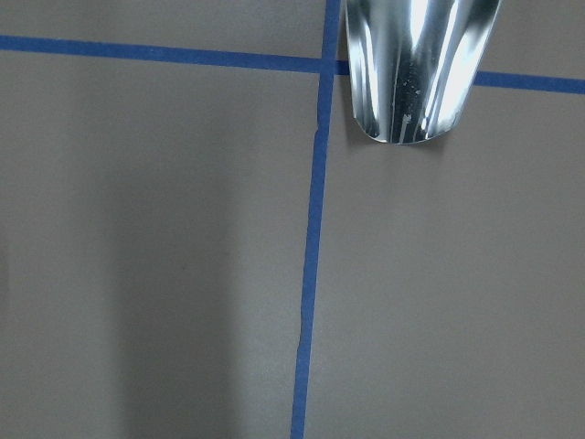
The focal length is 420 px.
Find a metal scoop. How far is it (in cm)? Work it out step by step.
Position in the image: (415, 49)
Edge pixels: (350, 71), (475, 71)
Size in the image = 475 - 350 = 125 px
Actual size ≈ 7.9 cm
Depth = focal length × actual size / size in the image = 420 × 7.9 / 125 = 26.5 cm
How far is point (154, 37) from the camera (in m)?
0.293
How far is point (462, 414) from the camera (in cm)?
32.4
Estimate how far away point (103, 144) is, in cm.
30.0
